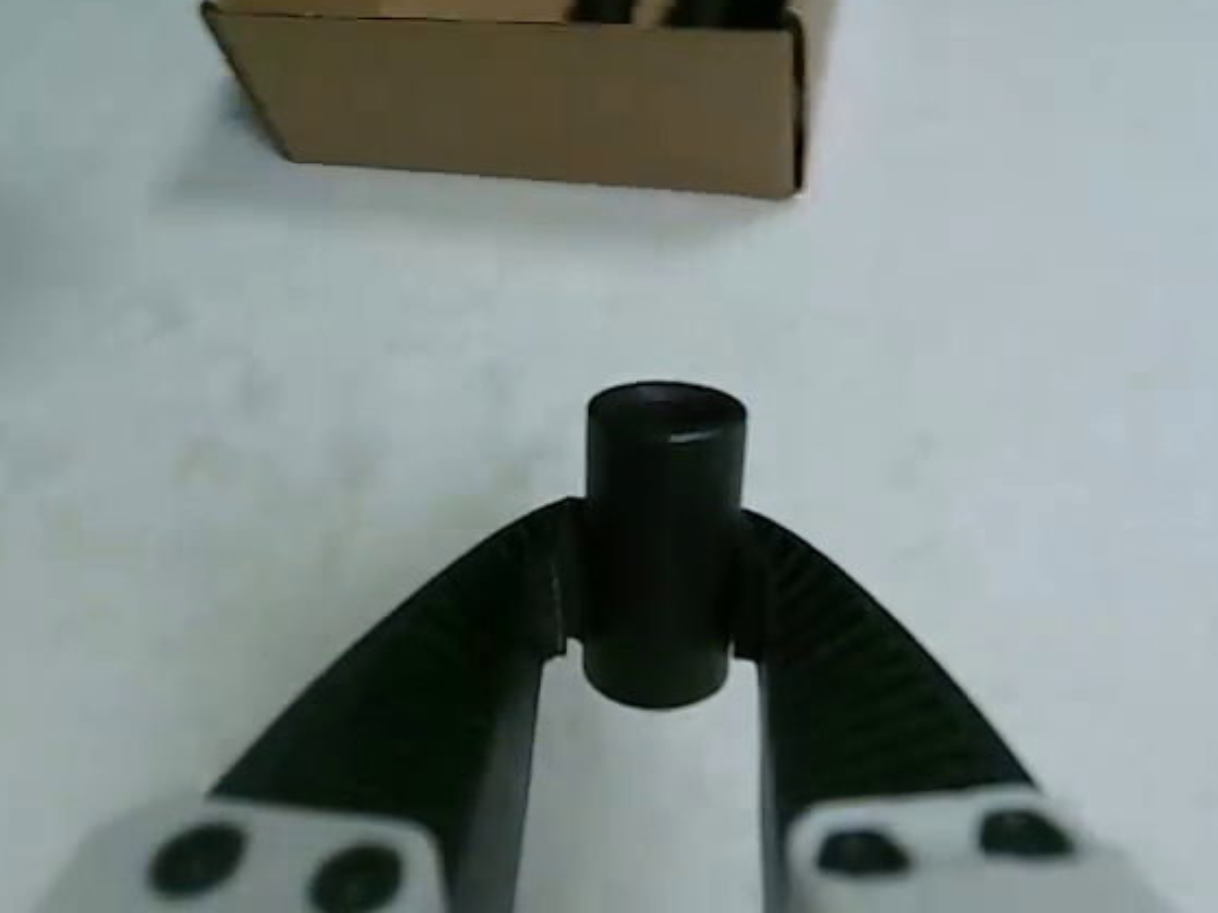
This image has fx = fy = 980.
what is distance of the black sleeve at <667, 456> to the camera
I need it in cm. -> 11.5 cm.
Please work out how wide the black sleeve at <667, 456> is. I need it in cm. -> 1.8 cm.
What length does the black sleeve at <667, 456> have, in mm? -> 43 mm.
